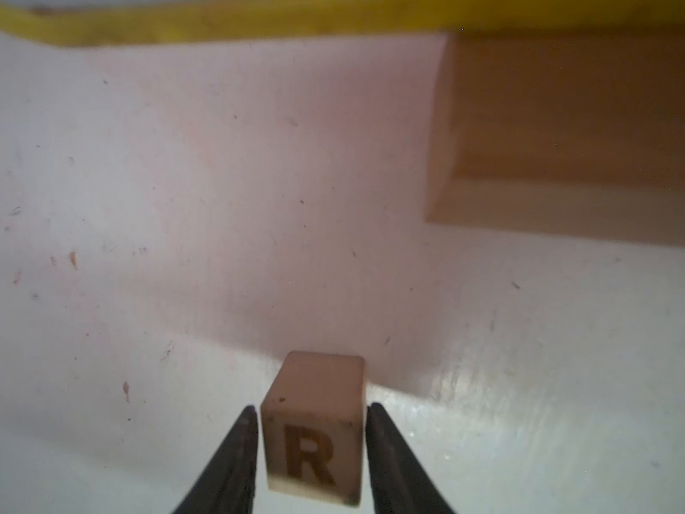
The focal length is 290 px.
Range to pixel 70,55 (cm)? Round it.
about 10 centimetres
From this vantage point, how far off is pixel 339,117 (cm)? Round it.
about 9 centimetres
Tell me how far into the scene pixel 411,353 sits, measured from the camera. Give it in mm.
about 107 millimetres
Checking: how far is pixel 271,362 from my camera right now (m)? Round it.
about 0.12 metres
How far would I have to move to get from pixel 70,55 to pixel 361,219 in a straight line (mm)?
about 123 millimetres
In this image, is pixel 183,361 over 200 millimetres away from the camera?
no
